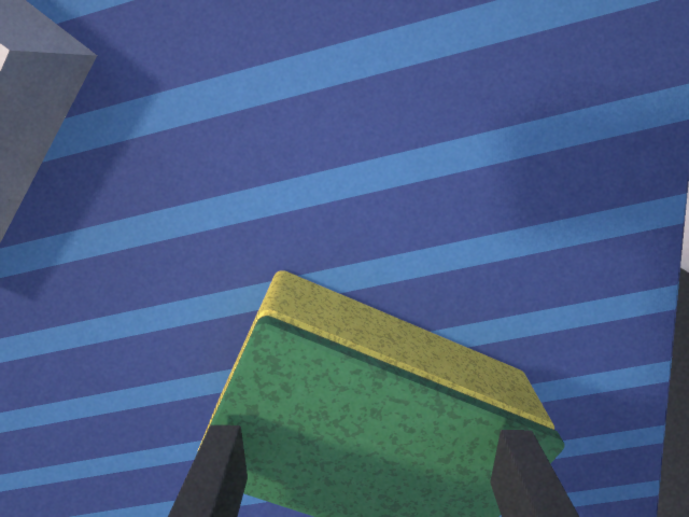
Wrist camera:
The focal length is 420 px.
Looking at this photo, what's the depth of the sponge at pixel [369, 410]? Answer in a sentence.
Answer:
The estimated depth of the sponge at pixel [369, 410] from the camera is 4.8 inches.
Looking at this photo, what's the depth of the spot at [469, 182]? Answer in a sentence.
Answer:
The estimated depth of the spot at [469, 182] from the camera is 5.1 inches.
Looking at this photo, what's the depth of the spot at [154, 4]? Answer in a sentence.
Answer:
The estimated depth of the spot at [154, 4] from the camera is 4.4 inches.
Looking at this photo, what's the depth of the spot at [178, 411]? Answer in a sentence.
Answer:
The estimated depth of the spot at [178, 411] from the camera is 6.7 inches.
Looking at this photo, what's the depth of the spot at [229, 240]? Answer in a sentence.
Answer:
The estimated depth of the spot at [229, 240] from the camera is 5.5 inches.
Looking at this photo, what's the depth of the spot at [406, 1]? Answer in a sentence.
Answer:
The estimated depth of the spot at [406, 1] from the camera is 4.3 inches.
